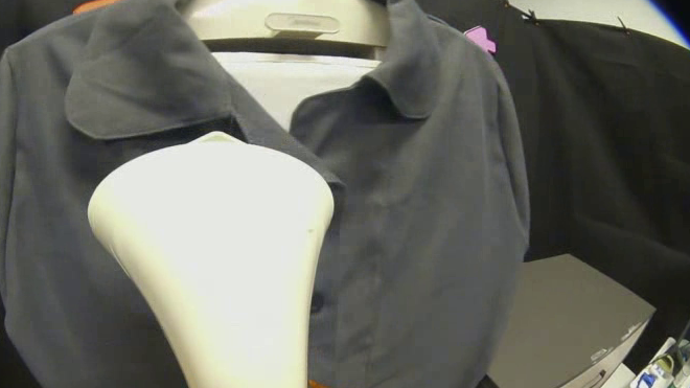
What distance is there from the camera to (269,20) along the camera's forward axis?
19.6 cm

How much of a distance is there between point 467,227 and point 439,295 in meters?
0.07

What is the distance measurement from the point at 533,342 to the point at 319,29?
1.689 feet

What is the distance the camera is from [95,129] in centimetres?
15.6

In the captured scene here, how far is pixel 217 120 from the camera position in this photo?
0.583 ft

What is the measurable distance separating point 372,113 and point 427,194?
83mm

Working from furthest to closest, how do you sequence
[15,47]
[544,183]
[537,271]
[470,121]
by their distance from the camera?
[544,183] → [537,271] → [470,121] → [15,47]

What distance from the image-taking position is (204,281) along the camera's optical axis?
9.8 centimetres

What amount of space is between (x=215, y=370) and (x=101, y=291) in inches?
5.56

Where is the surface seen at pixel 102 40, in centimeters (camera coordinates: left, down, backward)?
(13.9, -12.3, -15.7)

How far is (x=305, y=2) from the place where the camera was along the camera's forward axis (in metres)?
0.21

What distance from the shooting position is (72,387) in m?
0.16

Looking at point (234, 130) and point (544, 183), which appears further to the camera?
point (544, 183)

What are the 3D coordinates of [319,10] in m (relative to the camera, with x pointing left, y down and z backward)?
(0.008, -0.155, -0.218)

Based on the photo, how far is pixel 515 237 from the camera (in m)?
0.33

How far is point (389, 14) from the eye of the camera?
21.6 cm

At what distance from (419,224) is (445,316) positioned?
114 mm

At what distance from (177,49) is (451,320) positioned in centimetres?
33.5

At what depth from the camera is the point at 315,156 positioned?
0.698 ft

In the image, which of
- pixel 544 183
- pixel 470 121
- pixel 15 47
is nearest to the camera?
pixel 15 47

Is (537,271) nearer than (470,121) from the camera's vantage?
No

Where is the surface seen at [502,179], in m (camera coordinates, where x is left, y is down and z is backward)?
(-0.157, -0.023, -0.315)
